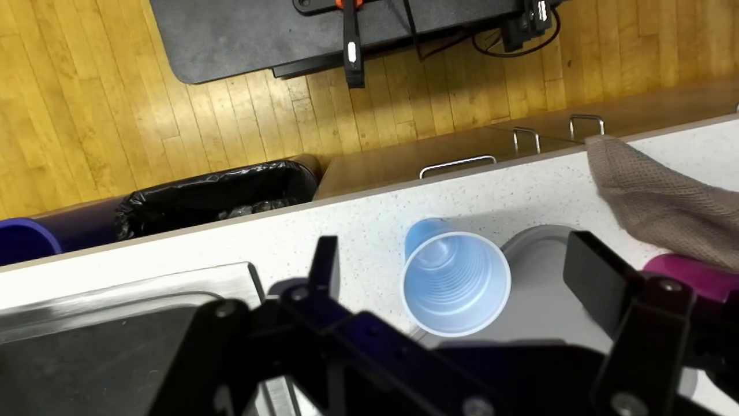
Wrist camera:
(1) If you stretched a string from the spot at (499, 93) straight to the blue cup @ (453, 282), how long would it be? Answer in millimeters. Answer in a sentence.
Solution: Measured point to point, the spot at (499, 93) and the blue cup @ (453, 282) are 996 millimeters apart.
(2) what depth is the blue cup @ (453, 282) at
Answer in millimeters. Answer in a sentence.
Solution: The picture puts the blue cup @ (453, 282) at a depth of 426 millimeters.
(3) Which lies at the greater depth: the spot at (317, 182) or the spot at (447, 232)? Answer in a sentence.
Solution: Of the two, the spot at (317, 182) and the spot at (447, 232), the farther is the spot at (317, 182).
